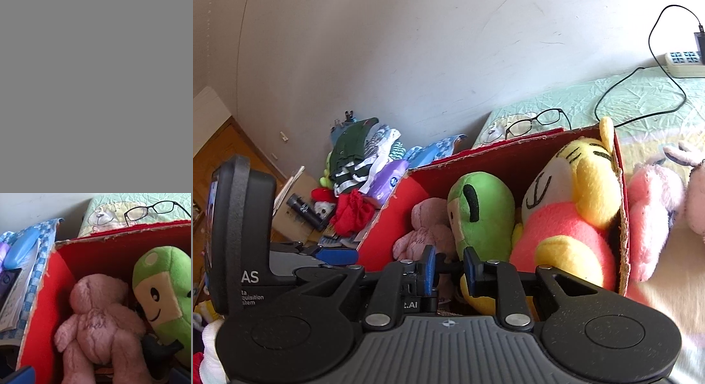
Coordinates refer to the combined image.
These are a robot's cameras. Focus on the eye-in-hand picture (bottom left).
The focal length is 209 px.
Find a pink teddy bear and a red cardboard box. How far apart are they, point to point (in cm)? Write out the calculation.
Pink teddy bear: pixel (97, 327), depth ≈ 21.6 cm
Red cardboard box: pixel (47, 327), depth ≈ 22.2 cm
Offset in the image plane ≈ 5.5 cm
Depth offset = 22.2 - 21.6 = 0.6 cm
Distance = sqrt(offset in the image plane^2 + depth offset^2) = sqrt(5.5^2 + 0.6^2) = 5.5 cm
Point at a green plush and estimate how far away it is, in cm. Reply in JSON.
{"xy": [173, 298], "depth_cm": 17.9}
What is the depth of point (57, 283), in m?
0.254
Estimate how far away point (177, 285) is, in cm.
17.8
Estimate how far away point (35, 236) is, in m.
0.527
